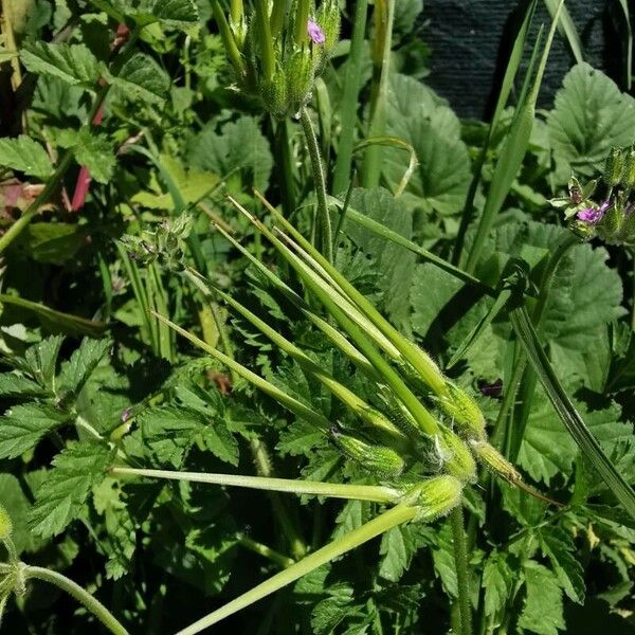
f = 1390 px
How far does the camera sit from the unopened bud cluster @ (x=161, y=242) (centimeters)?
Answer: around 22.4 centimeters
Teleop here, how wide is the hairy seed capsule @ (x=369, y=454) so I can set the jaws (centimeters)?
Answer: around 0.3 centimeters
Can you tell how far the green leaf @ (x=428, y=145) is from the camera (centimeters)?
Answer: around 29.5 centimeters
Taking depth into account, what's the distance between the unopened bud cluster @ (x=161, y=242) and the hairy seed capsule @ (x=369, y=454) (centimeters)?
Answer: around 6.1 centimeters
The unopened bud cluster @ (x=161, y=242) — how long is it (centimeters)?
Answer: around 1.1 centimeters
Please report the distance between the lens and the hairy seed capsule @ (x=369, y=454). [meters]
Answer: around 0.182 meters
